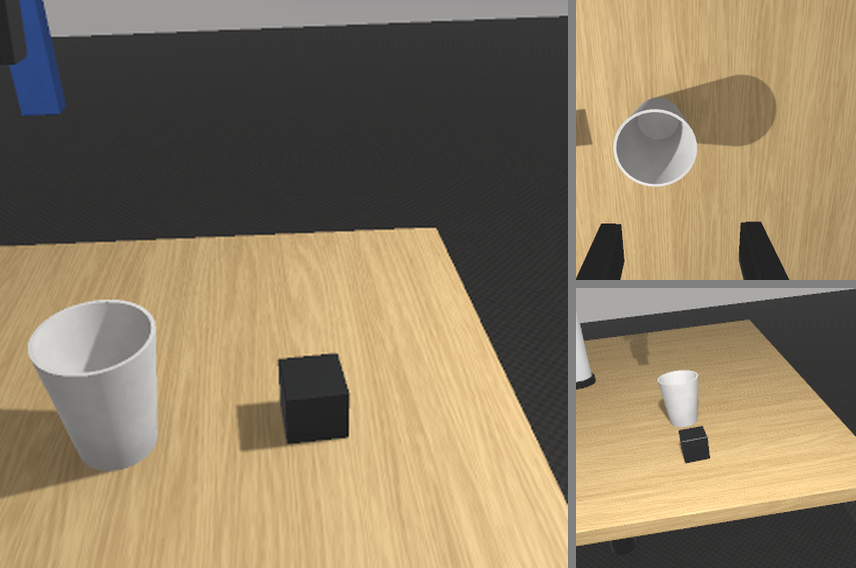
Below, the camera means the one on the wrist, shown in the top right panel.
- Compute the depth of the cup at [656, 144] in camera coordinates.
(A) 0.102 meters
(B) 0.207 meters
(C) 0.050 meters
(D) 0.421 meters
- D
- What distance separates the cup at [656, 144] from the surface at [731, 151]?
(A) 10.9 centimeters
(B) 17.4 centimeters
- A
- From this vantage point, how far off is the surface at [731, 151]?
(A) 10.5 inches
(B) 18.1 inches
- B
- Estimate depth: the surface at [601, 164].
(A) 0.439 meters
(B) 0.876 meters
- A
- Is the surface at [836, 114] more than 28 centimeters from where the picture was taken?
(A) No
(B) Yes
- B
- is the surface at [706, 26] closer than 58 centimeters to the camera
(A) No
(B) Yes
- B
